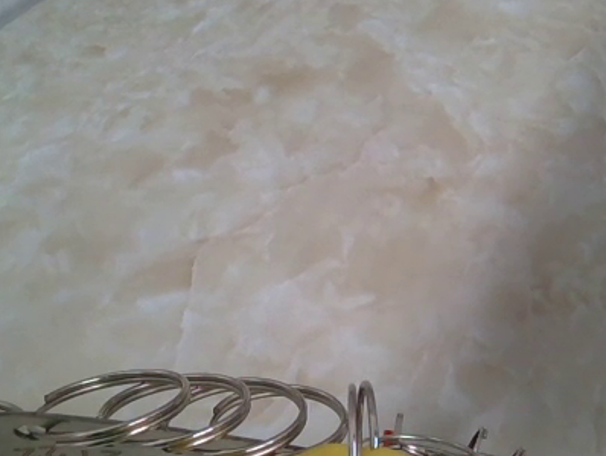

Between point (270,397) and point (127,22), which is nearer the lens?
It looks like point (270,397) is nearer.
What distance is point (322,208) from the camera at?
Point (322,208) sits about 32.8 cm away.
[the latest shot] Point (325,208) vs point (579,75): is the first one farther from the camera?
No.
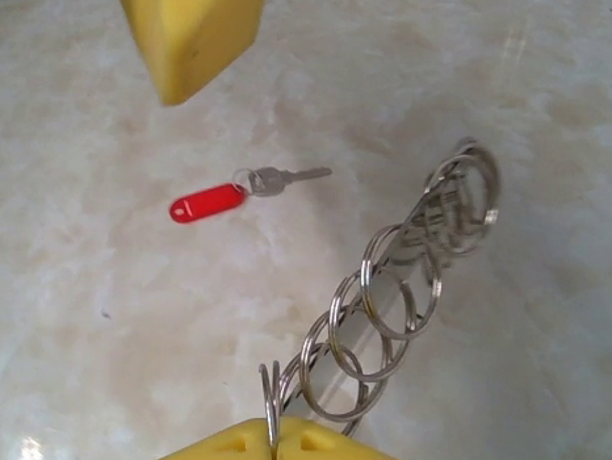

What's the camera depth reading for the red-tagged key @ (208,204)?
I'd say 31.9 cm.
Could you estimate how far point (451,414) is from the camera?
Estimated at 23.3 cm.
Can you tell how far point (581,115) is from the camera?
37.4 cm from the camera.
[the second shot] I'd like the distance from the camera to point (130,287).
That's 28.3 cm.
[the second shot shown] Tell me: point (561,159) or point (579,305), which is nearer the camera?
That's point (579,305).
